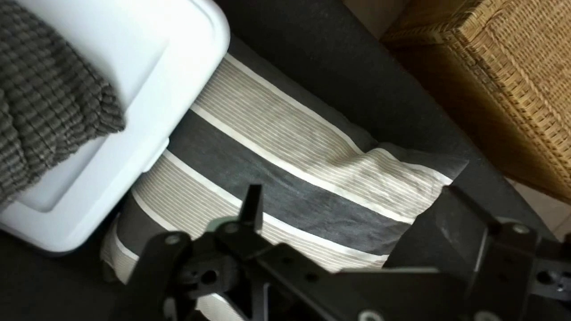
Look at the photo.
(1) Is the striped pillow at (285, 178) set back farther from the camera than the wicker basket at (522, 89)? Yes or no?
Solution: No.
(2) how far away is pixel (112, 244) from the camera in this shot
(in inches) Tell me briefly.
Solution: 20.2 inches.
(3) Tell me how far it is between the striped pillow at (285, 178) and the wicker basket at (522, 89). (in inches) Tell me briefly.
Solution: My estimate is 22.2 inches.
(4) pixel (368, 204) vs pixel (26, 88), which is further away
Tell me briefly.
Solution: Pixel (368, 204).
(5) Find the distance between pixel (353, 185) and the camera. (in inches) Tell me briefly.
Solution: Somewhere near 18.3 inches.
